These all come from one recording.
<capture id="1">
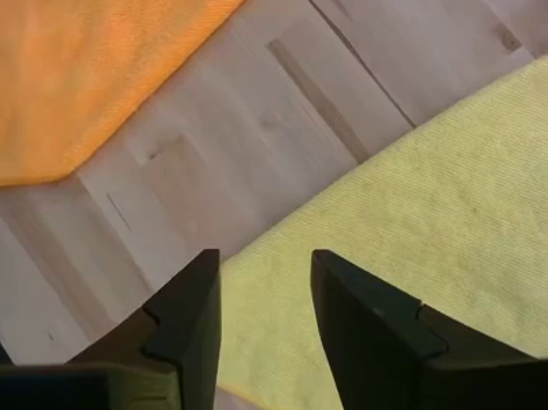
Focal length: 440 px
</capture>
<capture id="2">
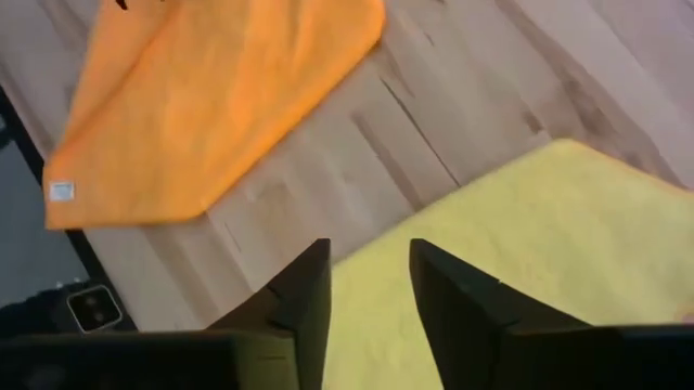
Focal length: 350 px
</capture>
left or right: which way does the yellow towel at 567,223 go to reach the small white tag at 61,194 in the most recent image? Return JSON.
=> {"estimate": "left"}
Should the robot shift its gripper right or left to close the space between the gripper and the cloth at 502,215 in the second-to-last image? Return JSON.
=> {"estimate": "right"}
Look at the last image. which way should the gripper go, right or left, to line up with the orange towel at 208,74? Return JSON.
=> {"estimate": "left"}
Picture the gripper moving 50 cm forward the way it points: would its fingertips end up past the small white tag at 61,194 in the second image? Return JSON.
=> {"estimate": true}
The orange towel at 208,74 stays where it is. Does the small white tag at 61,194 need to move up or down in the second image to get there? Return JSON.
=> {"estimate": "up"}
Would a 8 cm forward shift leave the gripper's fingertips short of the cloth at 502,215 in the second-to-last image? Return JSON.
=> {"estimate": true}
